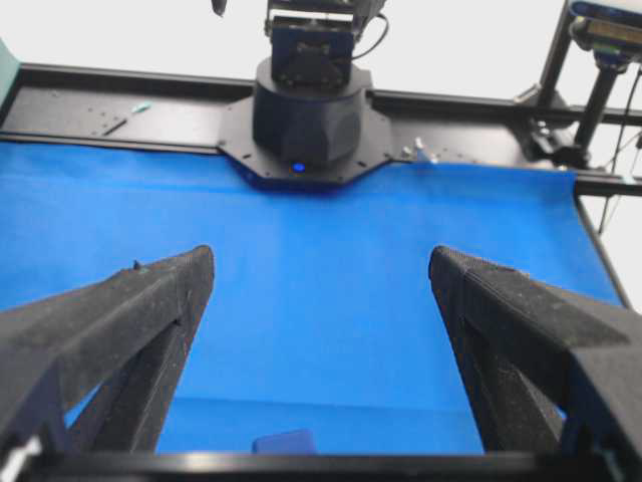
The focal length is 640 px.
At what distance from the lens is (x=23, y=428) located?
0.286ft

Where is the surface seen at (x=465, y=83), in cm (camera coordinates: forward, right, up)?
(95.2, 23.2, 22.9)

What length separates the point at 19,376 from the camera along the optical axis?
90 millimetres

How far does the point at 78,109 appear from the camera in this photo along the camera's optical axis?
0.825m

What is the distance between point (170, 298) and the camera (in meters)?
0.134

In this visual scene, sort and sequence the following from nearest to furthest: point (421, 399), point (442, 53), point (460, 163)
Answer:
point (421, 399) → point (460, 163) → point (442, 53)

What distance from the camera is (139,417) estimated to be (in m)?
0.127

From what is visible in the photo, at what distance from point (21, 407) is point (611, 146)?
2.932 ft

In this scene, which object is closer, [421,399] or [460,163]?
[421,399]

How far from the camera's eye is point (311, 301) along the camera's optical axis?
579mm

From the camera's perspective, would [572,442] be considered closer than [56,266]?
Yes

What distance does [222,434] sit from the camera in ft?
1.533

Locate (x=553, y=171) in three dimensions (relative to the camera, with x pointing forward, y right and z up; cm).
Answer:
(73.2, 27.8, 7.6)

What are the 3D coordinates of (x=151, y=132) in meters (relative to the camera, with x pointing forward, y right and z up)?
(0.797, -0.198, 0.132)

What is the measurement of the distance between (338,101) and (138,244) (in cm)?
25.6

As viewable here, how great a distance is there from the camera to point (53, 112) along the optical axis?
2.670 feet

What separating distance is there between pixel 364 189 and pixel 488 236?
5.66 inches

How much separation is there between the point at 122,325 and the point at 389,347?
451 millimetres

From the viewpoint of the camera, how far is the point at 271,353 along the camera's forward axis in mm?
529

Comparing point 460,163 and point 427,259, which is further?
point 460,163

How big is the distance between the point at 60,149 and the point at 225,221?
0.741ft

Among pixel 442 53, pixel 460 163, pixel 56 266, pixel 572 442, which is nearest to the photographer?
pixel 572 442

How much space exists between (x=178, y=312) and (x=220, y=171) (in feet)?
1.951
